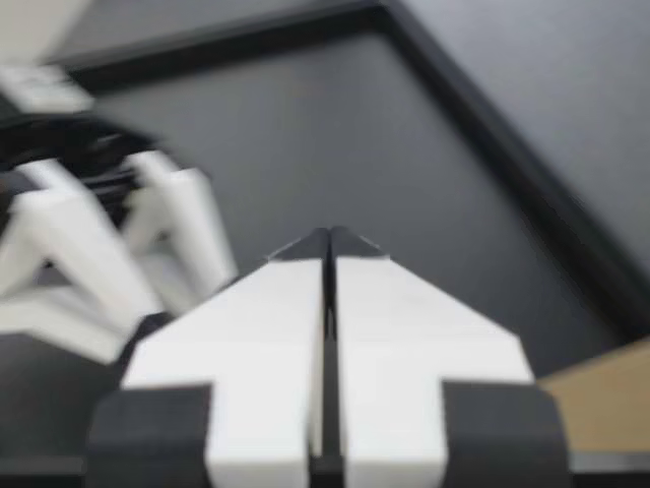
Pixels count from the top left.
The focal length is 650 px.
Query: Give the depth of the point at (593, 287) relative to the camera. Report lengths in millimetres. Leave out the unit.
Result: 439
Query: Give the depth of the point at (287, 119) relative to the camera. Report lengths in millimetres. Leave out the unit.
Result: 534
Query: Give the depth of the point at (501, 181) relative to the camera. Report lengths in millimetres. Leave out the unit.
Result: 488
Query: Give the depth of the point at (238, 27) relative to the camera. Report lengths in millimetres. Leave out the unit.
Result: 584
